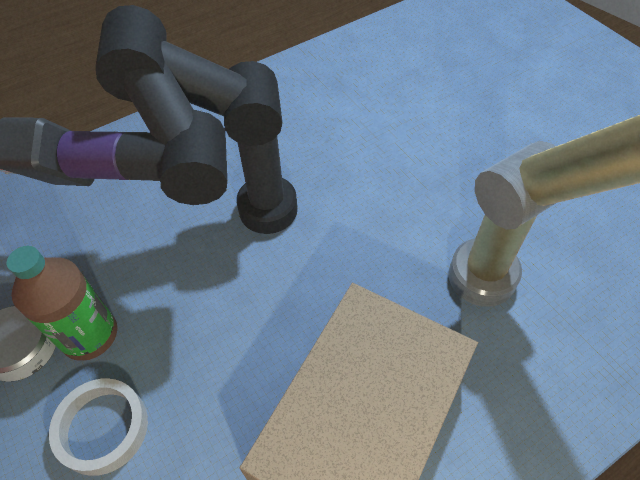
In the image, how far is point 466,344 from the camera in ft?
1.83

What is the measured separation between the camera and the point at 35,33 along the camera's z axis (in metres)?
2.28

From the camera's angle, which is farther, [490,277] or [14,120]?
[490,277]

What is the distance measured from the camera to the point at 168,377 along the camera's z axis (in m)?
0.63

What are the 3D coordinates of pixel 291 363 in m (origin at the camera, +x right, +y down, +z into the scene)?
(-0.033, 0.144, 0.638)

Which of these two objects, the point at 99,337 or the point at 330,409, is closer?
the point at 330,409

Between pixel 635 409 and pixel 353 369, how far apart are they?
32.4 cm

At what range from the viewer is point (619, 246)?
0.72 m

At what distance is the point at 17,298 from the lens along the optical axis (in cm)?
54.6

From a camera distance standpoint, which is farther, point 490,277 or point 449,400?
point 490,277

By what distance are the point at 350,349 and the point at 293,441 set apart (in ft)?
0.35

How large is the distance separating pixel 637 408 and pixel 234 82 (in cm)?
56.0

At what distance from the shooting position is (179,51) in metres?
0.54

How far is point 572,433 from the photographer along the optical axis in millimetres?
589

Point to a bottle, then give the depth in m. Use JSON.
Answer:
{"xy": [61, 303], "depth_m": 0.550}

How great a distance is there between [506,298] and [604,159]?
0.927ft

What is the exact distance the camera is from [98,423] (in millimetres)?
603

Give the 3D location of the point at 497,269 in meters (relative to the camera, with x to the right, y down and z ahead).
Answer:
(0.205, 0.034, 0.632)
